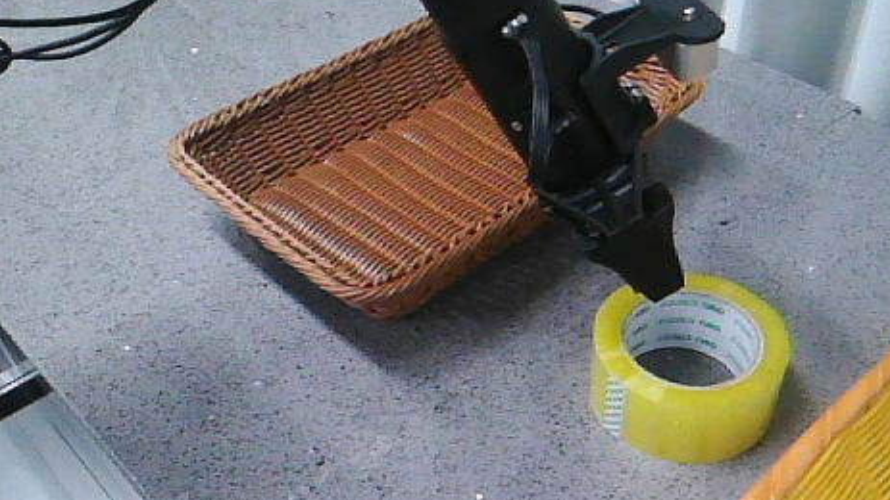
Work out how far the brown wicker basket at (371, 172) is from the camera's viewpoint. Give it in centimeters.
The camera is 72.8 cm from the brown wicker basket at (371, 172).
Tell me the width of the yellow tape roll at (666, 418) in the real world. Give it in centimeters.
Somewhere near 10.4 cm.
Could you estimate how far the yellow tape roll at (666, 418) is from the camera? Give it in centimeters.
It's roughly 51.9 cm from the lens.
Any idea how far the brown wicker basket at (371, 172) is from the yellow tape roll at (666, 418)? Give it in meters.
I'd say 0.330 m.
